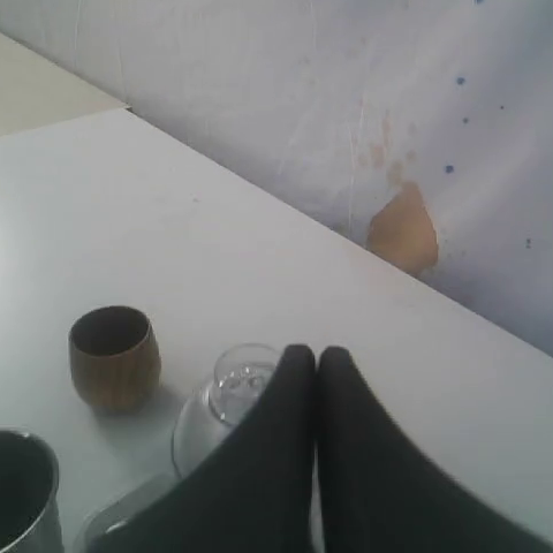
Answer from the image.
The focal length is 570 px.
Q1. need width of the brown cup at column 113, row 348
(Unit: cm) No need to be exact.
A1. 7

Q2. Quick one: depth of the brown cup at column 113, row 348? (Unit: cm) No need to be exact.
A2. 50

